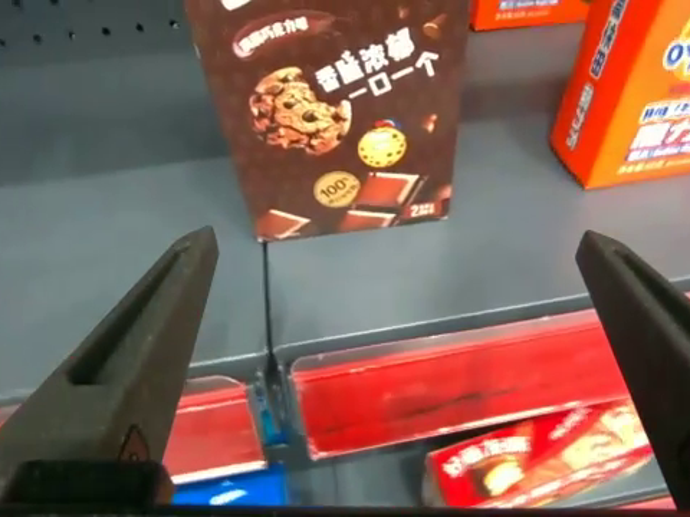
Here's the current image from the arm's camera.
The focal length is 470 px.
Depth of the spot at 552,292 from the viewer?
19.8 centimeters
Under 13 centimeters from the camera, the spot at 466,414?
nope
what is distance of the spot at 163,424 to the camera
9.0 centimeters
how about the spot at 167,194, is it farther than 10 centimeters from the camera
yep
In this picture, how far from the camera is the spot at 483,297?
19.9 centimeters
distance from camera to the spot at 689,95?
20.0 centimeters
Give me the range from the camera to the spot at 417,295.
20.3 centimeters
